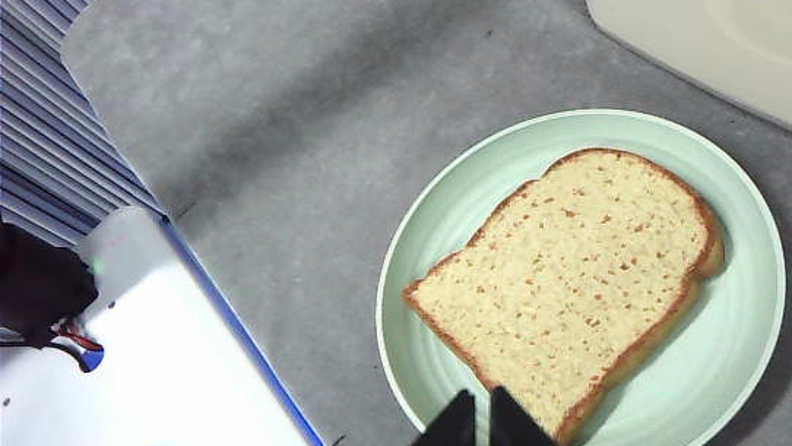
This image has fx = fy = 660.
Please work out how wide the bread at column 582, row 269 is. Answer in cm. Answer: 13.8 cm
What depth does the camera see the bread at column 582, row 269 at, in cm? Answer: 32.1 cm
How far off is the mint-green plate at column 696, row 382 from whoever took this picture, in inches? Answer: 11.9 in
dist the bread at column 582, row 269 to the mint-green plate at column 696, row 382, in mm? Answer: 73 mm
